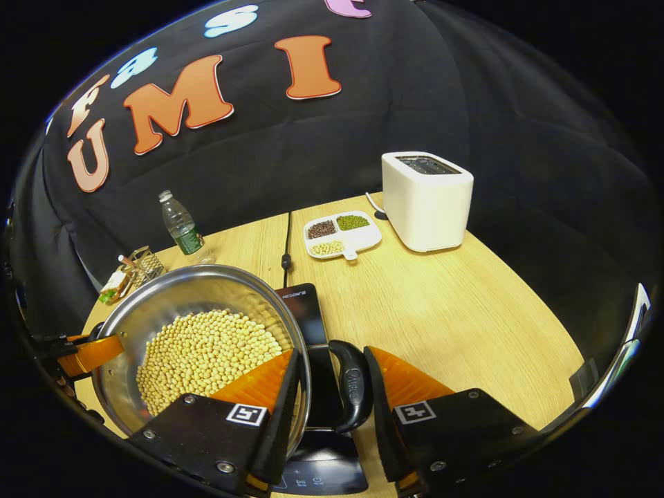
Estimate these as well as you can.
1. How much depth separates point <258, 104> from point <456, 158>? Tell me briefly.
Point <456, 158> is 19.3 cm farther back.
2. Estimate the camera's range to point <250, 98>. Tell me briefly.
Roughly 44.0 cm from the viewpoint.
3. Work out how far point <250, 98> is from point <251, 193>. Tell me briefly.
Just about 33.3 cm.
